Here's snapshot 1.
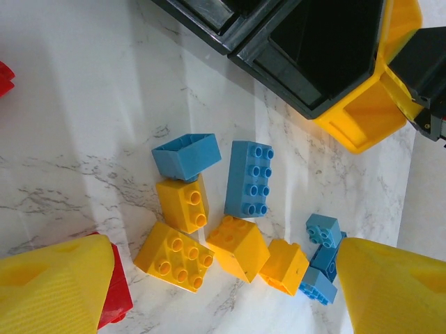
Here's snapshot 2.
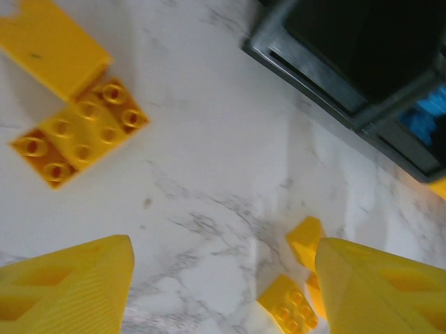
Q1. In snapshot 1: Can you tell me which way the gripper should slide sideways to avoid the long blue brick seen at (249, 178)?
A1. Left

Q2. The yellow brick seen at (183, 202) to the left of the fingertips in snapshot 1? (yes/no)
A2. Yes

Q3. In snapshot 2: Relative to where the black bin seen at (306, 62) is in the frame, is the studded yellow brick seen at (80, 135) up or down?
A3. Down

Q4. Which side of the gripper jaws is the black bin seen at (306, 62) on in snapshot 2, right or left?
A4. Right

